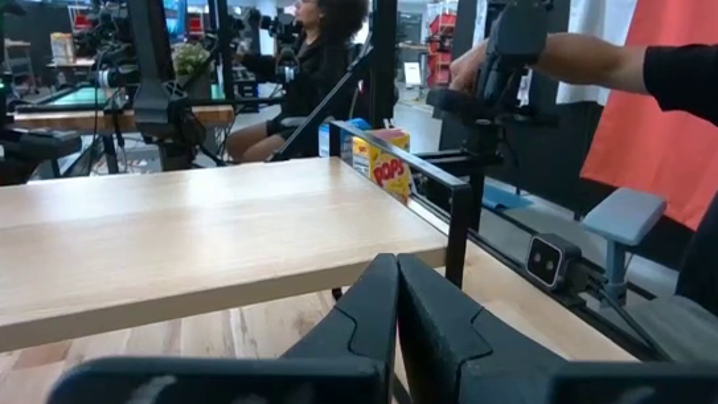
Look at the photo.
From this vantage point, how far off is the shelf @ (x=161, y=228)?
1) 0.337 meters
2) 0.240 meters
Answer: 2
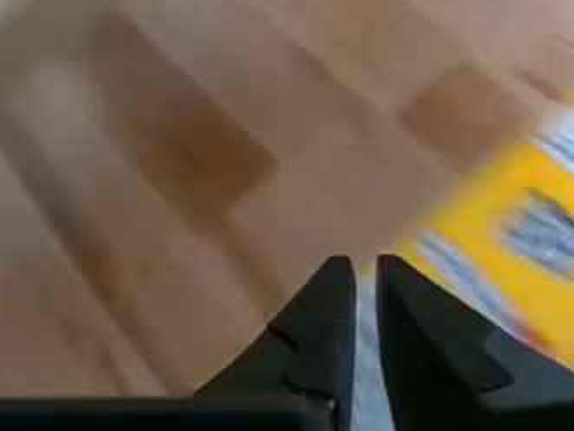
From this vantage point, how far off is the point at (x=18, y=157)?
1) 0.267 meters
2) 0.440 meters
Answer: 1
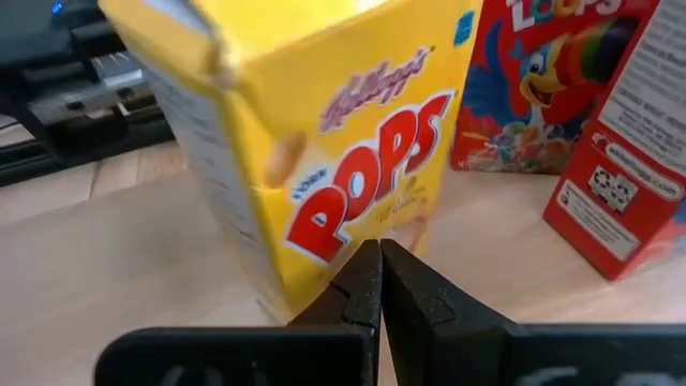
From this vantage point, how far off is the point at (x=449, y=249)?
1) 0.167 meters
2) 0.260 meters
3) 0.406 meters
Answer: 1
